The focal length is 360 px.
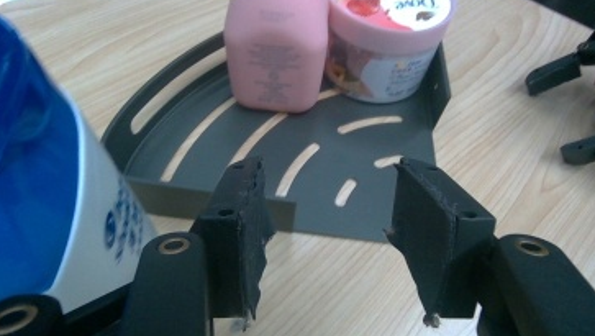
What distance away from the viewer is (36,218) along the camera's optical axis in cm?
7.7

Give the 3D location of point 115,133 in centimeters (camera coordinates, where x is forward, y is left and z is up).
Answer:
(22.7, 11.6, 2.2)

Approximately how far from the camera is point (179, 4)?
37.2 cm

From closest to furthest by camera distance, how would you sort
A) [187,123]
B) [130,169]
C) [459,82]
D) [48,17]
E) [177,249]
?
[177,249] < [130,169] < [187,123] < [459,82] < [48,17]

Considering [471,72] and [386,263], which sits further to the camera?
[471,72]

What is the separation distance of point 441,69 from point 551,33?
202 mm

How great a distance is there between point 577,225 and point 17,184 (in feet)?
1.015

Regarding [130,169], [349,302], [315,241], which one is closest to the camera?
[349,302]

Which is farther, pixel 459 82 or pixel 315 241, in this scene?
pixel 459 82

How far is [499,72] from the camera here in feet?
1.106

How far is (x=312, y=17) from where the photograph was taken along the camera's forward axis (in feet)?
0.731

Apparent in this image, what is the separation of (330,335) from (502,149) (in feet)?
0.655

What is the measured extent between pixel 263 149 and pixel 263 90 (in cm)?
4.3

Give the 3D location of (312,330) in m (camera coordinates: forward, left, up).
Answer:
(0.197, -0.008, -0.091)

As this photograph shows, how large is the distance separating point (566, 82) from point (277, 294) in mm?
332

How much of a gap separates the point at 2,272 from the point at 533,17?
1.622 ft

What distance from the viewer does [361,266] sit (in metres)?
0.220

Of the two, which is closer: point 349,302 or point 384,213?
point 349,302

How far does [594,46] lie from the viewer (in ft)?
0.932

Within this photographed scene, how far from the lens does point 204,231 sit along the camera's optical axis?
2.97 inches

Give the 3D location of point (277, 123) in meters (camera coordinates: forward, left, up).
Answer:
(0.282, 0.016, 0.035)

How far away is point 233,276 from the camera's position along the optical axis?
0.078 metres

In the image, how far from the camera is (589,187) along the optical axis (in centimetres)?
26.5
